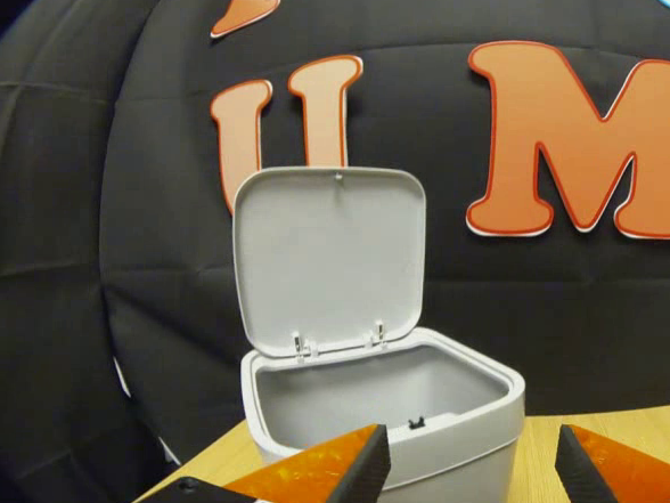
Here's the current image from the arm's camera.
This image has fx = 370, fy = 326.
Input: Tell me how far into the scene the white garbage bin at <426, 460> sits, measured from the camera. I need it in millimeters. Tell me briefly.
Output: 206 millimetres from the camera.
Input: Estimate the camera's range to pixel <581, 461>. I need it in millimeters. Tell me briefly.
Output: The depth is 84 millimetres.
Input: Of pixel <335, 204> and pixel <519, 191>, which lies nearer to the camera? Tell me briefly.
Output: Pixel <335, 204> is nearer.
Input: At what distance from the camera does pixel <664, 353> appear? I need it in millimeters. Tell me briefly.
Output: That's 407 millimetres.
Input: Compare pixel <455, 199> with pixel <385, 353>: which one is closer to the camera? Tell me briefly.
Output: Looks like pixel <385, 353>.
Input: Can you tell how far pixel <585, 31> is from the camera? I need it in millimeters. Tell me briefly.
Output: Looks like 355 millimetres.
Input: Estimate the distance that separates pixel <455, 199> and the white garbage bin at <426, 460>. I need it in millimeters. Tell me briefly.
Output: Estimated: 401 millimetres.
